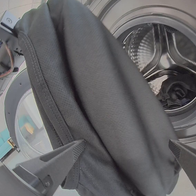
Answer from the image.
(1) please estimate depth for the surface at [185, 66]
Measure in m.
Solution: 0.265 meters
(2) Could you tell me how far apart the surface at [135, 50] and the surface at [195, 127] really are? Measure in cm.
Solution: 47.6 centimeters
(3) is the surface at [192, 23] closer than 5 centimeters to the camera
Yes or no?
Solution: no
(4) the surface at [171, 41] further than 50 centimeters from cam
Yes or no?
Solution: no
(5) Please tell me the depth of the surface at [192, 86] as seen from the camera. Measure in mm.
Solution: 174 millimeters
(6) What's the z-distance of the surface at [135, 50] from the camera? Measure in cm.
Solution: 44.4 centimeters
